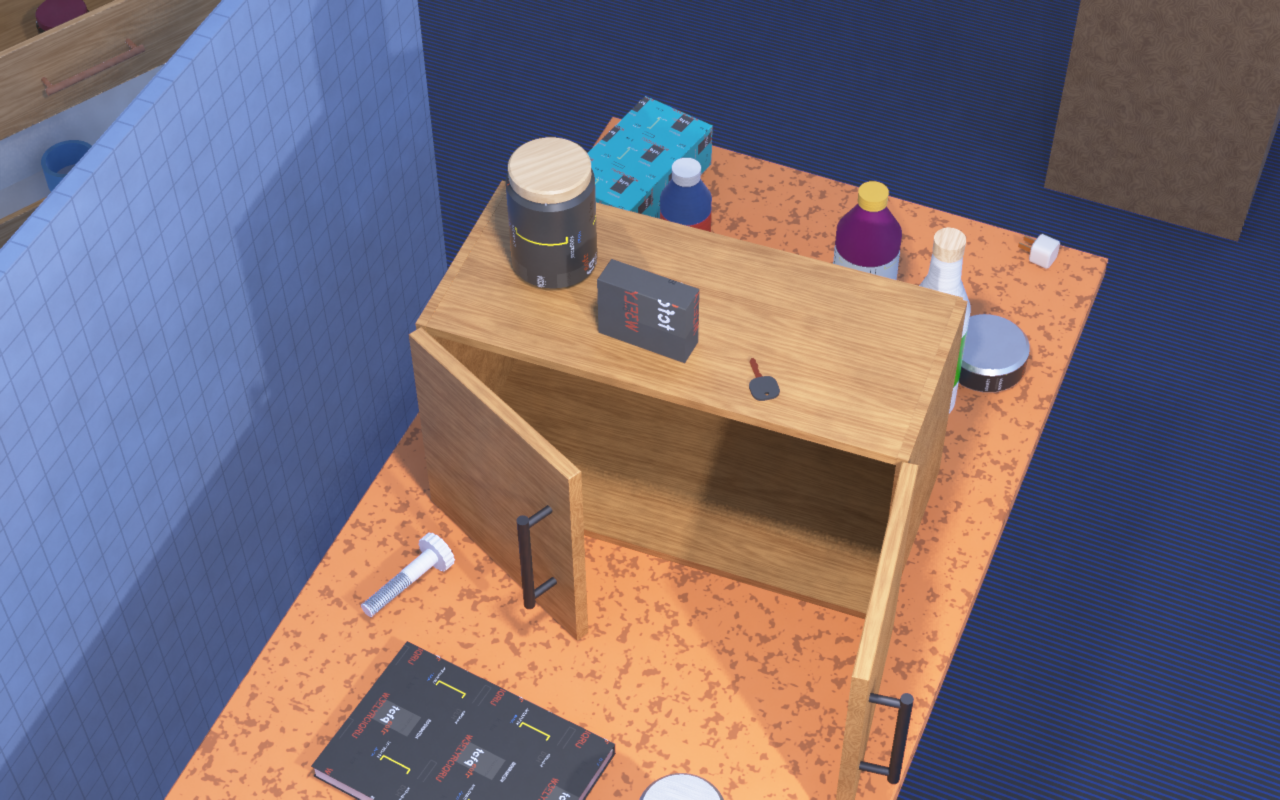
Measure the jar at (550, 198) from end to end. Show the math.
Real size ≈ 13.6 cm
Edges: (549, 138), (553, 287)
Size in the image = √((553 − 549)² + (287 − 138)²) = 149 px
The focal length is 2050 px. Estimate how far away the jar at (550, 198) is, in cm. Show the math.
Distance = focal length × real size ÷ size in the image = 2050 × 13.6 ÷ 149 = 187.1 cm
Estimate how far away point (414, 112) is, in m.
2.490
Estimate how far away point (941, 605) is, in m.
1.939
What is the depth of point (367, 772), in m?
1.806
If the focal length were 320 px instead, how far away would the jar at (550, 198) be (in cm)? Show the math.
Distance = focal length × real size ÷ size in the image = 320 × 13.6 ÷ 149 = 29.2 cm
